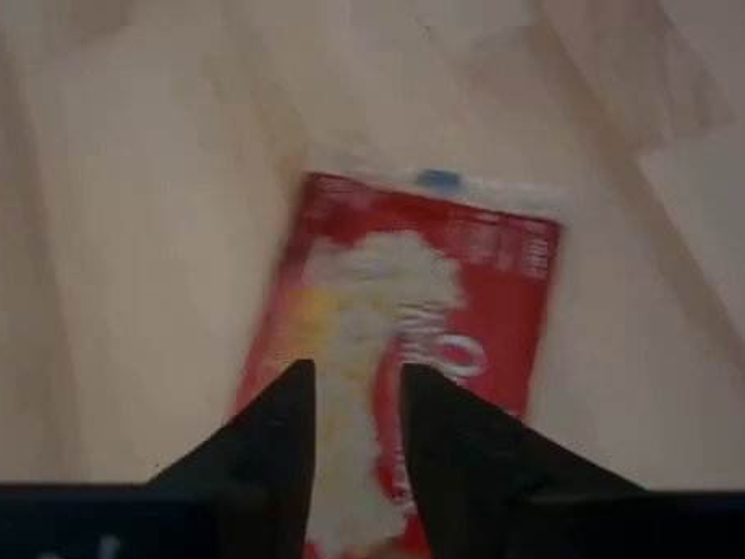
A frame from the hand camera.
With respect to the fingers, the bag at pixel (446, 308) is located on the right.
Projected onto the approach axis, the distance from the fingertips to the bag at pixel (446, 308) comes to 9 cm.
